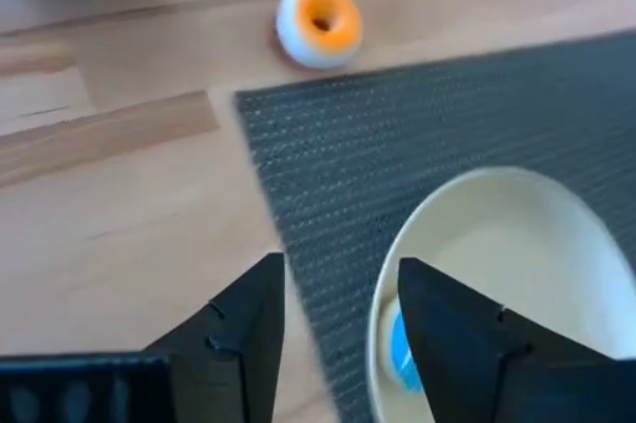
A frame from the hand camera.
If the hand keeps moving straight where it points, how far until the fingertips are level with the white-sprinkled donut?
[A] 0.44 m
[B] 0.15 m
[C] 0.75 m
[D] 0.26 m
B
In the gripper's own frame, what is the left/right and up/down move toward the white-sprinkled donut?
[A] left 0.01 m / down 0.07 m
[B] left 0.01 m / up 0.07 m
B
